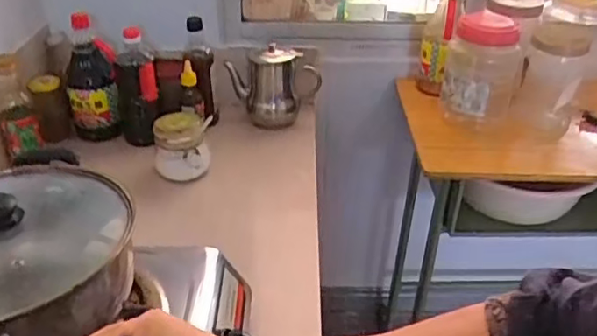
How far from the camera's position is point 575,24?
3.487 feet

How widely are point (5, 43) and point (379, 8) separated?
2.682 feet

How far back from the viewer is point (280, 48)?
1.175 m

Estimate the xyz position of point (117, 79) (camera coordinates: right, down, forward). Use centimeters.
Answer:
(-34.1, -16.9, 112.0)

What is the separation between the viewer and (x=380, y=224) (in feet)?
5.040

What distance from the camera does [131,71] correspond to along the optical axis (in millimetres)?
1106

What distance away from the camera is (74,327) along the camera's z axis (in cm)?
58.2

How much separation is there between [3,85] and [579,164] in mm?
1003

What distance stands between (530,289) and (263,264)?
1260 mm

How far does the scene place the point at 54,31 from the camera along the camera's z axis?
1.214 meters

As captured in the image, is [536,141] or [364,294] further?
[364,294]

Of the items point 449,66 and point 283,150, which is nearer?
point 449,66

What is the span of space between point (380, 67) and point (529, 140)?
0.343m

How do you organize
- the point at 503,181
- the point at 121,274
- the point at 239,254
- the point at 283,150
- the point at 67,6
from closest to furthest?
the point at 121,274 → the point at 503,181 → the point at 67,6 → the point at 283,150 → the point at 239,254

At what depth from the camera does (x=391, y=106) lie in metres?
1.325

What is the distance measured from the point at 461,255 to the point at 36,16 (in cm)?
115.4

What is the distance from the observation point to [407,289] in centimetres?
163.3

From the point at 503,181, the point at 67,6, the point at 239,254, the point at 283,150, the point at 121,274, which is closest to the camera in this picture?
the point at 121,274

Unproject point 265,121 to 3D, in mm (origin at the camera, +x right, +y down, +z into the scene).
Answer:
(-70, -99, 1237)

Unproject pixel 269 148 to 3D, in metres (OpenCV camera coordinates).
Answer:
(-0.063, -0.044, 1.294)

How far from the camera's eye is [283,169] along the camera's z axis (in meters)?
1.353

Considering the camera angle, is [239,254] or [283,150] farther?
[239,254]

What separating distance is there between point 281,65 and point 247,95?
103 millimetres
